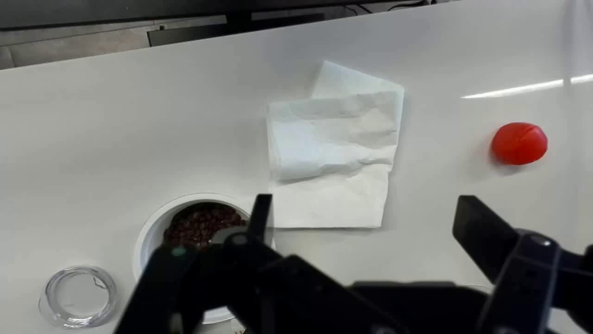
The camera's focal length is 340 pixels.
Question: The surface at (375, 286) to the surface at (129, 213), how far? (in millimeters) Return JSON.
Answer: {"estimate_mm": 386}

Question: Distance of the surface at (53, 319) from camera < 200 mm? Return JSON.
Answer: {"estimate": false}

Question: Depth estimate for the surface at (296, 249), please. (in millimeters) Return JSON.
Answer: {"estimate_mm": 449}

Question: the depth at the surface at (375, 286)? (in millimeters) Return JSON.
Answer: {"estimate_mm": 97}

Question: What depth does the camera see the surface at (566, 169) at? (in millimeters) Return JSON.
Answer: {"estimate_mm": 488}

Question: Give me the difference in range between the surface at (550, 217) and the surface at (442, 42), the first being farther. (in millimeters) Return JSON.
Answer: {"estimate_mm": 72}

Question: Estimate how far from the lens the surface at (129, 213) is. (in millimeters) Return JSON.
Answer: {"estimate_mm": 410}

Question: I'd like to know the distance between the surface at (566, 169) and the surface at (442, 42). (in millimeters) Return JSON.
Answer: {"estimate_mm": 266}

